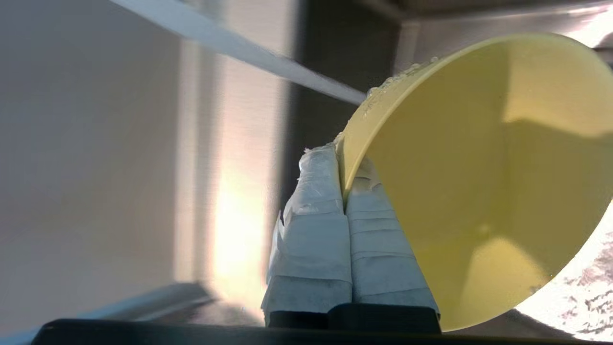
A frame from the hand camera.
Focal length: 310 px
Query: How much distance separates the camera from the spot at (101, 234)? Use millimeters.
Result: 432 mm
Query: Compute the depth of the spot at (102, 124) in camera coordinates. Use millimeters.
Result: 399 mm
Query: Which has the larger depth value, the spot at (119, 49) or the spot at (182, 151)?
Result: the spot at (182, 151)
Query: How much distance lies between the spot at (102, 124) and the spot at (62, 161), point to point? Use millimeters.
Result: 64 mm
